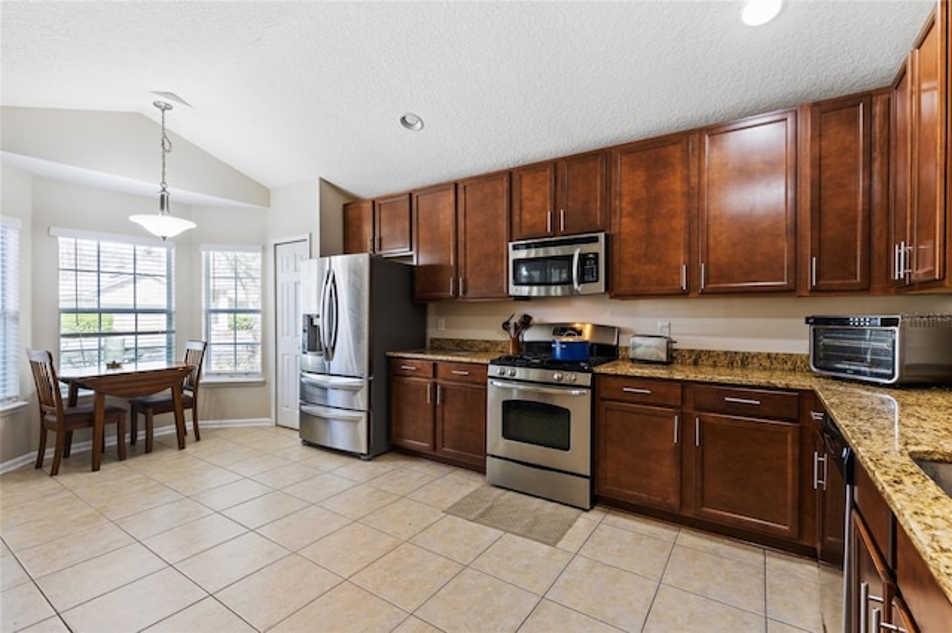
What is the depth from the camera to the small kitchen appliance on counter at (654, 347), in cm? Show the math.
Edge pixels: (628, 347), (673, 350)
Physical size parallel to the image plane ≈ 31.3 cm
Size in pixels = √((673 - 628)² + (350 - 347)²) = 45 px
Focal length ≈ 430 px
Depth = focal length × physical size / size in pixels = 430 × 31.3 / 45 = 299.1 cm
